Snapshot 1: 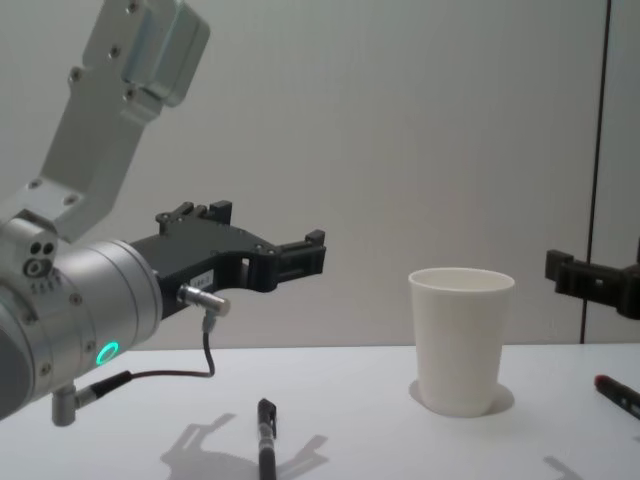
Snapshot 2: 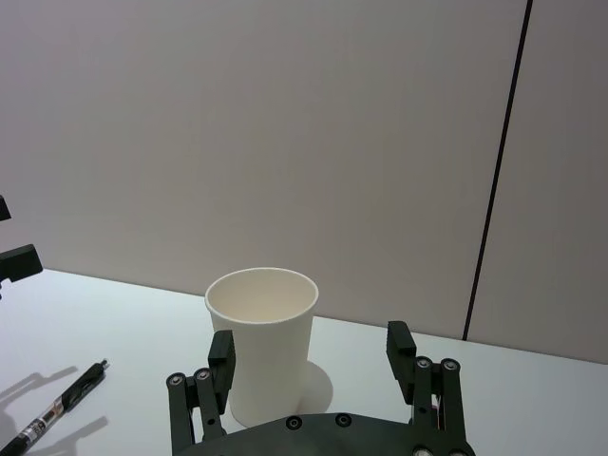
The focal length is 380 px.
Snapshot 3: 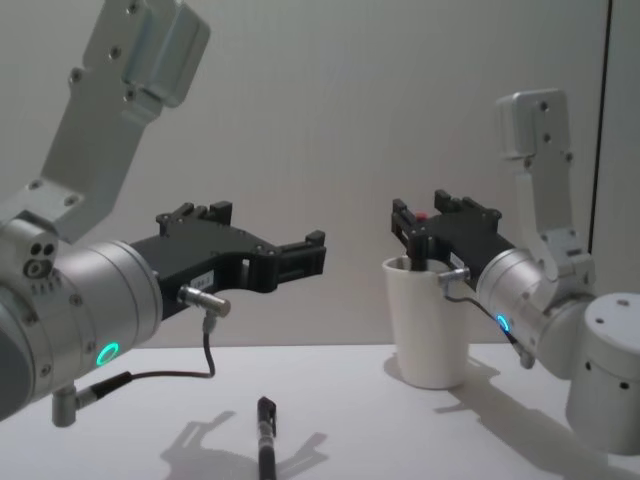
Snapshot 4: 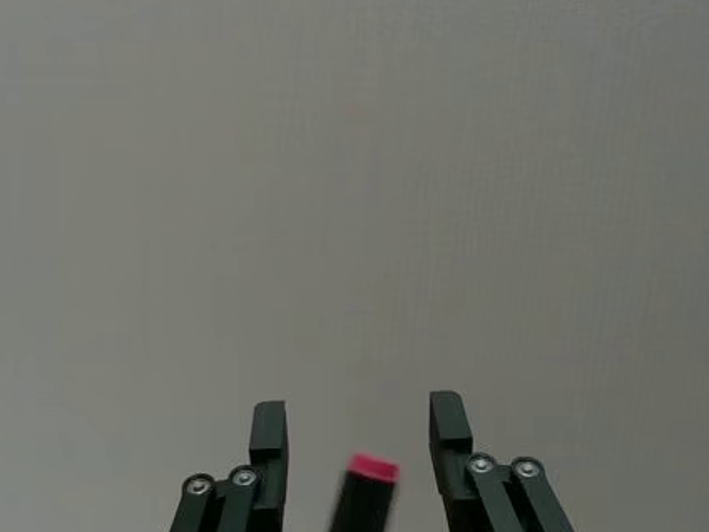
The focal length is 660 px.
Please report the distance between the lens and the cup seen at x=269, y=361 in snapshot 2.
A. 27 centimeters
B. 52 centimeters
A

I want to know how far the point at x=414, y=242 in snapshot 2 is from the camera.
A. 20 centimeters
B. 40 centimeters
B

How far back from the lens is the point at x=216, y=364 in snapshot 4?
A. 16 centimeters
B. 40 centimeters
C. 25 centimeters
C

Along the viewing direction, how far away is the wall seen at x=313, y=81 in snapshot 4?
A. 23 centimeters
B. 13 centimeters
A

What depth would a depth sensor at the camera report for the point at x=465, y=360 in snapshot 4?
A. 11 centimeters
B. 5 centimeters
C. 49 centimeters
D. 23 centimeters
D

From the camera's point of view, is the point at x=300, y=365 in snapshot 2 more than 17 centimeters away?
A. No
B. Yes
B

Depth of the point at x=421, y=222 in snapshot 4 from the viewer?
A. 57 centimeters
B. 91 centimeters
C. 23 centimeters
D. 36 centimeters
C

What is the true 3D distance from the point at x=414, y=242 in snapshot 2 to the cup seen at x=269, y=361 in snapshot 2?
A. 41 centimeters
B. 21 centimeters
B

